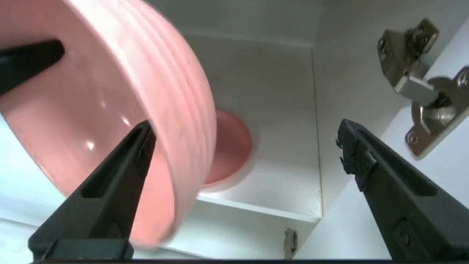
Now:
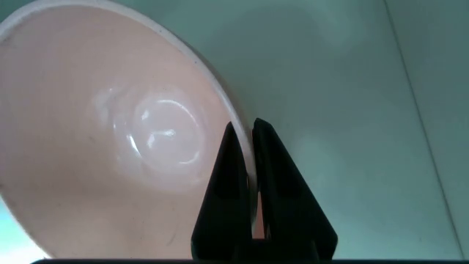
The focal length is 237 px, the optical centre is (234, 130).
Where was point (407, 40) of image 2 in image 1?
[317, 94]
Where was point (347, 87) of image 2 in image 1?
[290, 109]
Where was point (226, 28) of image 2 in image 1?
[238, 77]
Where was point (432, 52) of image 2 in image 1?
[321, 98]
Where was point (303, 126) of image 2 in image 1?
[270, 122]
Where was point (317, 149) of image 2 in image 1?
[275, 130]
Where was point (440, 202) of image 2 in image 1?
[316, 150]
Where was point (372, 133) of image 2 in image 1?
[297, 127]
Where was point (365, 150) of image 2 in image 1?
[293, 132]
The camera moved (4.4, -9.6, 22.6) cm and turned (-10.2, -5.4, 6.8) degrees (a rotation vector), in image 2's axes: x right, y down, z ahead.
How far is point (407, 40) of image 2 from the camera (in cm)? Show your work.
Match in image 1: (317, 94)
Lens distortion: small
With the camera's turn undone = (317, 94) rotated by (10.2, 5.4, -6.8) degrees = (340, 35)
Shift in x = 340 - 407 = -67 px
Pixels from centre = 340 - 234 = 106 px
Depth = (focal length * move right - pixels from centre * move ahead) / shift = (237 * 4.4 - 106 * 22.6) / (-67) = (1042.8 - 2395.6) / (-67) = -1352.8 / (-67) = 20.2 cm
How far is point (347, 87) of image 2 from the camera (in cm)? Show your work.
Match in image 1: (290, 109)
Lens distortion: small
With the camera's turn undone = (290, 109) rotated by (10.2, 5.4, -6.8) degrees = (311, 56)
Shift in x = 311 - 347 = -36 px
Pixels from centre = 311 - 234 = 77 px
Depth = (focal length * move right - pixels from centre * move ahead) / shift = (237 * 4.4 - 77 * 22.6) / (-36) = (1042.8 - 1740.2) / (-36) = -697.4 / (-36) = 19.4 cm
